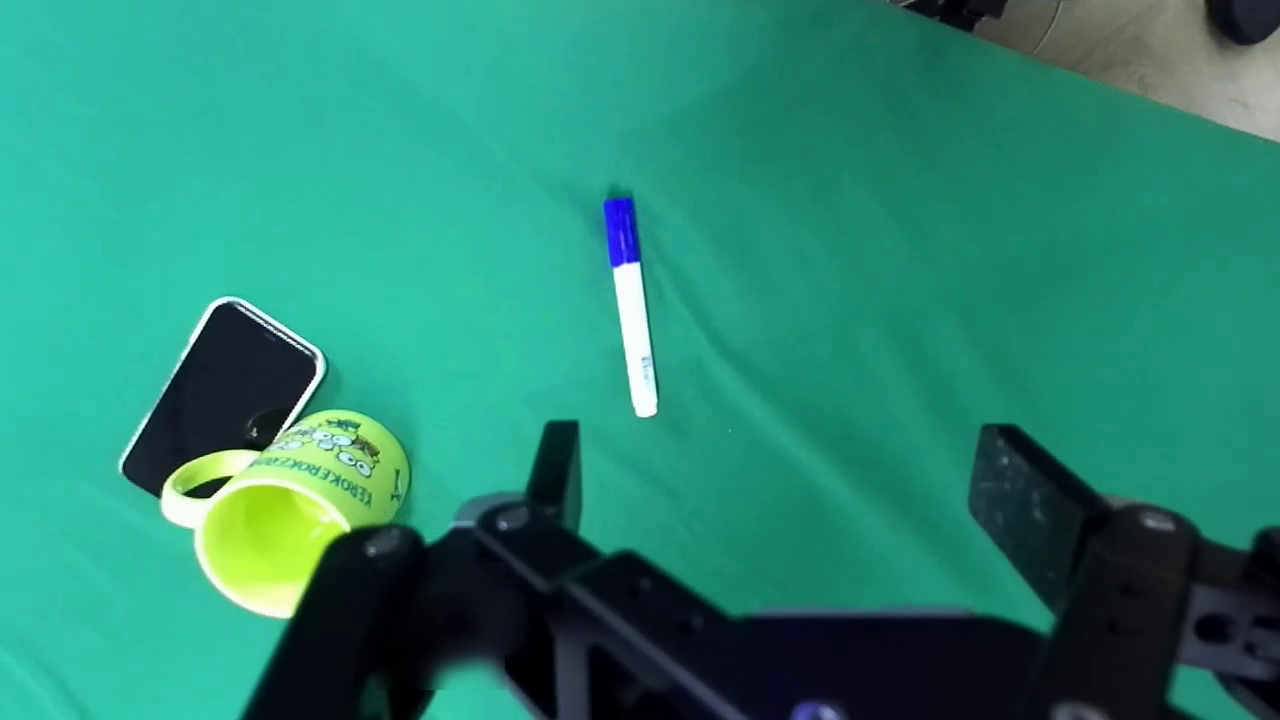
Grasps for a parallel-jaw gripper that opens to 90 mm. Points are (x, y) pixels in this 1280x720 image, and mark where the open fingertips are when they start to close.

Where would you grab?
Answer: [[603, 314], [665, 307]]

